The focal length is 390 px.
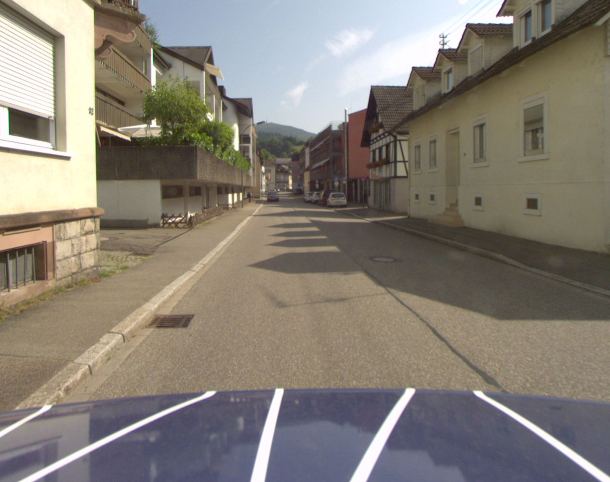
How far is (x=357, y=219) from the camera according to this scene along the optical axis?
23.6 m

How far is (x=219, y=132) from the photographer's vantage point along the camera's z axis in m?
18.5

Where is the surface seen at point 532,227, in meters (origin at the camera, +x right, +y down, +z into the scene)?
(6.36, -0.45, 11.45)

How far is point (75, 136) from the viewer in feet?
18.6

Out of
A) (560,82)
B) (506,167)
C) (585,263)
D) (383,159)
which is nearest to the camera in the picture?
(585,263)

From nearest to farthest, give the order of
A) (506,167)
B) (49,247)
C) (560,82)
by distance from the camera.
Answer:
1. (49,247)
2. (560,82)
3. (506,167)

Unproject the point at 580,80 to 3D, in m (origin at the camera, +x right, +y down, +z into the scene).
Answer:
(6.46, -3.81, 9.22)

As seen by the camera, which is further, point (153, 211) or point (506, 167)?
point (153, 211)

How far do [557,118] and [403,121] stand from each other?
11.7 m

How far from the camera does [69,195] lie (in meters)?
5.61

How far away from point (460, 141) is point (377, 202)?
16508 millimetres

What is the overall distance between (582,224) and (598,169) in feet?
4.39

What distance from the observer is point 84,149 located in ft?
19.5

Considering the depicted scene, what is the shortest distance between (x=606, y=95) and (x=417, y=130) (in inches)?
471

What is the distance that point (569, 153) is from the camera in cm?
981

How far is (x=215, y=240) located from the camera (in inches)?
515

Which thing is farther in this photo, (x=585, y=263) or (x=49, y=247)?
(x=585, y=263)

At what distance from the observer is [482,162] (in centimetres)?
1385

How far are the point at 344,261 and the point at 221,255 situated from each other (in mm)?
3379

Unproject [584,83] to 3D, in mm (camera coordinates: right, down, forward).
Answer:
(6481, -3718, 9139)

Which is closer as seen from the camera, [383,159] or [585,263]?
[585,263]

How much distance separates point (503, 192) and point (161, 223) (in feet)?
40.3

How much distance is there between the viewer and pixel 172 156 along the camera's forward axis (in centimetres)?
1453
